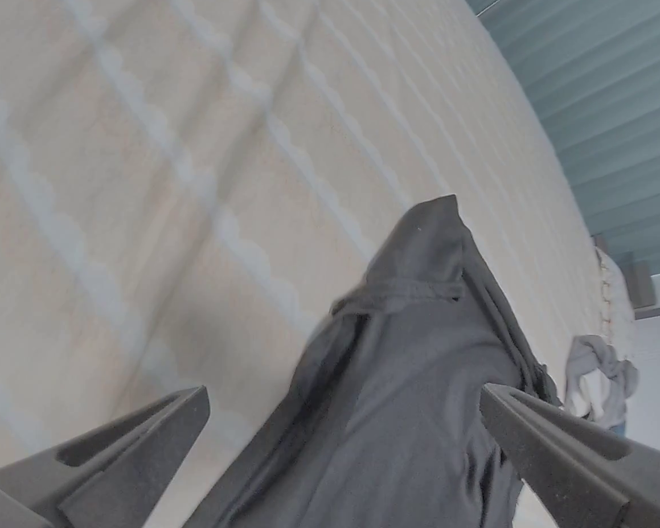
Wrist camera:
[request] At what distance from the camera does point (x=333, y=505) appear?
[reply] about 0.157 m
[request] At what distance from the camera does point (x=480, y=63) appear?
[reply] about 0.577 m
[request] At what distance from the camera does point (x=313, y=336) appear?
[reply] about 0.184 m
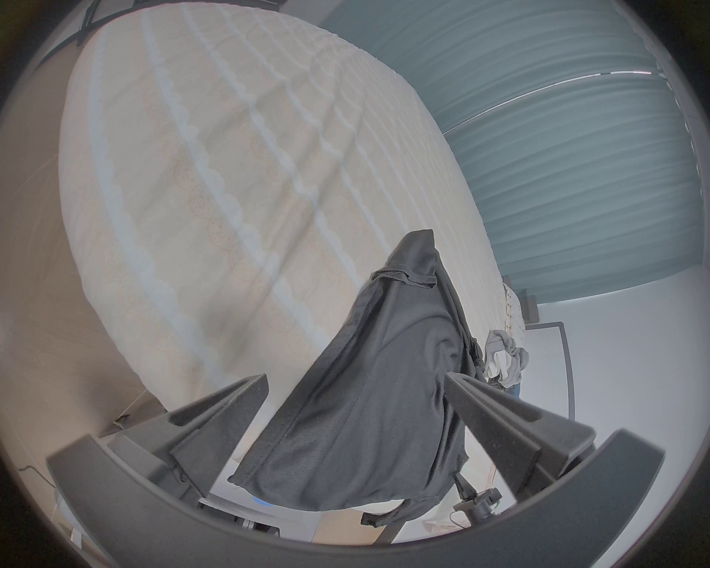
[request] At what distance from the camera does point (x=465, y=294) appear?
[reply] about 0.467 m
[request] At what distance from the camera does point (x=403, y=397) appear?
[reply] about 0.218 m
[request] At what distance from the camera does point (x=520, y=256) appear?
[reply] about 1.312 m
